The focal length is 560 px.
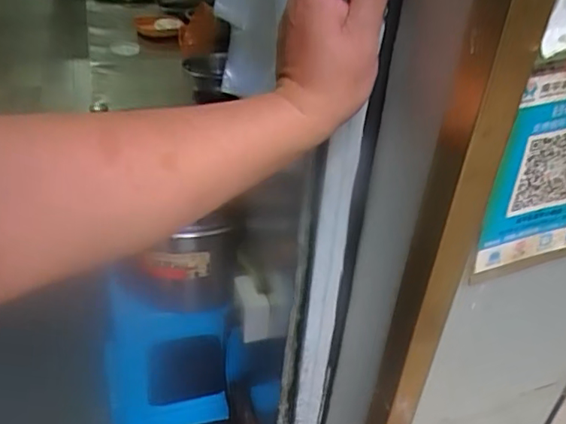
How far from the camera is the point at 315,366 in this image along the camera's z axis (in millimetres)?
589

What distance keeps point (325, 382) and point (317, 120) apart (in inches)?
13.88

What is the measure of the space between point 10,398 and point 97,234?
128.6 cm

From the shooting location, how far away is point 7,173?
297 millimetres

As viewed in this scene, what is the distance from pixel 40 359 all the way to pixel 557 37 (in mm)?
1359

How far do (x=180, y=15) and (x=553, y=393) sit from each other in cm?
139.7

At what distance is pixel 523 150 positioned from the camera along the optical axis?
0.35 metres

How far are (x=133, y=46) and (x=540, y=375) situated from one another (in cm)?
132.4

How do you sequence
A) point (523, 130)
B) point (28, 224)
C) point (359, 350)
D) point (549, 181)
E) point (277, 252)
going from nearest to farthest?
point (28, 224) < point (523, 130) < point (549, 181) < point (359, 350) < point (277, 252)

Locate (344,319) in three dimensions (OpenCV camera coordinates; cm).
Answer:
(6.5, 11.3, 57.9)

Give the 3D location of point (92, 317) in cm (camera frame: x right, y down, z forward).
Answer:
(-44.1, 24.6, 129.3)

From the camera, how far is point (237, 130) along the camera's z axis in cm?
36.8

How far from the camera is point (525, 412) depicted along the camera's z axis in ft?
1.88

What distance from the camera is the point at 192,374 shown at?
50.25 inches

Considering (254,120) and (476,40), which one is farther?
(254,120)

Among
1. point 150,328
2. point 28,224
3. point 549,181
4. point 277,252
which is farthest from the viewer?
point 150,328

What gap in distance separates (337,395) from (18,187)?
0.45m

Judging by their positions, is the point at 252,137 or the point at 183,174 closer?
the point at 183,174

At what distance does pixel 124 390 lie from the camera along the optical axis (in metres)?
1.33

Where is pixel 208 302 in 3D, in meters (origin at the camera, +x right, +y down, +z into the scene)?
(-0.158, 0.194, 1.181)

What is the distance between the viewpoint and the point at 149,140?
33.0cm

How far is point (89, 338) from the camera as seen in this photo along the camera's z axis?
131.4 centimetres

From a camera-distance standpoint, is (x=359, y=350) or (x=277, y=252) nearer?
(x=359, y=350)
